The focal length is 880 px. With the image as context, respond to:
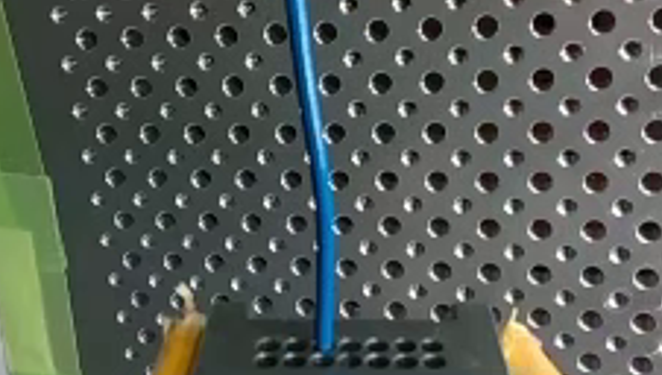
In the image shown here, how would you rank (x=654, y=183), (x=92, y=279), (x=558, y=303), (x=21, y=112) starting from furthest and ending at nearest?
1. (x=92, y=279)
2. (x=21, y=112)
3. (x=558, y=303)
4. (x=654, y=183)

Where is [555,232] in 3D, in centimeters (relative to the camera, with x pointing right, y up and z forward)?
(8.8, -1.8, 34.5)

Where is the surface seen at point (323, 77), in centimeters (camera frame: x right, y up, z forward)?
(-0.3, 4.2, 34.3)

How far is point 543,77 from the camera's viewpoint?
327 mm

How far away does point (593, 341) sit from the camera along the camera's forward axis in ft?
1.18

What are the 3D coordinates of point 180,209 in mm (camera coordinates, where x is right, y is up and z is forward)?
(-65, -10, 382)

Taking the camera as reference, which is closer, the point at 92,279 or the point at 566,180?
the point at 566,180

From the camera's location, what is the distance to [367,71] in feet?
1.11

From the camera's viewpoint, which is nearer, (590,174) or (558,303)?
(590,174)

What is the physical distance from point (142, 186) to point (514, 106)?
0.528 feet

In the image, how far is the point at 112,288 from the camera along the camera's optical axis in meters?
0.41

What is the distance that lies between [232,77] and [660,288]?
188 millimetres

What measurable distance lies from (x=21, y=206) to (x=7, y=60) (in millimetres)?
68

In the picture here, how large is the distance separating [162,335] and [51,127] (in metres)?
0.11

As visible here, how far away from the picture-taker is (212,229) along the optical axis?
0.38 m

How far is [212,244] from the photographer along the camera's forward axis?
0.39 meters

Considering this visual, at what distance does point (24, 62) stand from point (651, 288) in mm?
271

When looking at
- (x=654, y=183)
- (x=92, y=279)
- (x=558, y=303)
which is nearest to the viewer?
(x=654, y=183)

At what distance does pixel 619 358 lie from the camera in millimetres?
359

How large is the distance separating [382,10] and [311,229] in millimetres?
97

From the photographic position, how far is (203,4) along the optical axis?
344 millimetres

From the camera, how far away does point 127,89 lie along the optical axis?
0.37 meters

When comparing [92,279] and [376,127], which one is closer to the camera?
[376,127]
